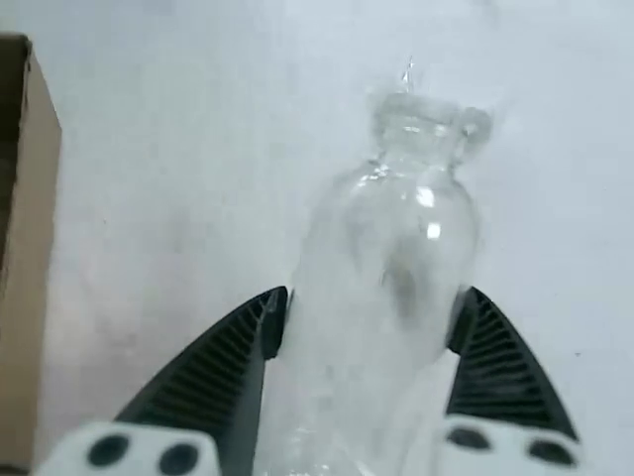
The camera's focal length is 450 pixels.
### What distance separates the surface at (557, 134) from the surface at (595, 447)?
0.195 meters

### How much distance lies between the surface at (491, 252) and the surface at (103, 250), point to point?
0.184 meters

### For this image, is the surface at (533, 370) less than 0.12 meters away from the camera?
yep

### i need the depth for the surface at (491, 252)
0.232 meters

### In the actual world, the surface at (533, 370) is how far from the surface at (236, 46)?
0.247 meters

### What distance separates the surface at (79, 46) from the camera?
0.240 meters

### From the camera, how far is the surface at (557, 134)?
0.297 meters

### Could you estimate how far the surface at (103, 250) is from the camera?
0.183 meters

